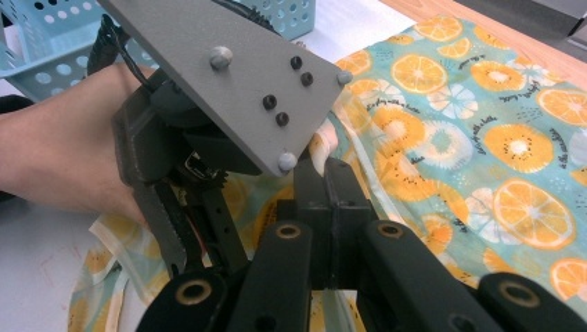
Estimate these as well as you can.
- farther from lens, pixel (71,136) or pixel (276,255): Pixel (71,136)
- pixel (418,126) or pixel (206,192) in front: Pixel (206,192)
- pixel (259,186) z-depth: 24 cm
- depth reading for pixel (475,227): 21 cm
